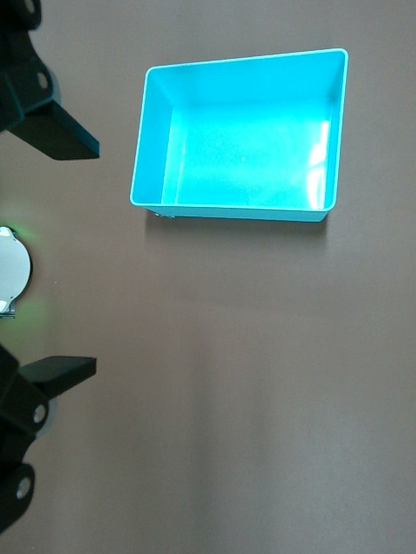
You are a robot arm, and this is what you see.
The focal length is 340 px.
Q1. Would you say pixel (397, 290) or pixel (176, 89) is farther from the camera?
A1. Pixel (176, 89).

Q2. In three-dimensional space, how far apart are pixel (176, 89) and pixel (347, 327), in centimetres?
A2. Approximately 51.9 cm.

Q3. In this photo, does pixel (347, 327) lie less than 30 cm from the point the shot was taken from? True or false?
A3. False.

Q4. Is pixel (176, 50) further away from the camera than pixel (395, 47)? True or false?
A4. True.

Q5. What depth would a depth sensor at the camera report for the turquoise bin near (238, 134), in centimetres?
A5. Approximately 62.2 cm.

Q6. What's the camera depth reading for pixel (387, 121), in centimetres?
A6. Approximately 55.1 cm.

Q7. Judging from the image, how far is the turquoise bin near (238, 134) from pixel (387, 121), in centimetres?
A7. Approximately 25.2 cm.

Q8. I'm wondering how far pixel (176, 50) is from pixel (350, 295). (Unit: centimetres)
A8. Approximately 58.1 cm.

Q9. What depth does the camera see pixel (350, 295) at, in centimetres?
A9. Approximately 54.7 cm.

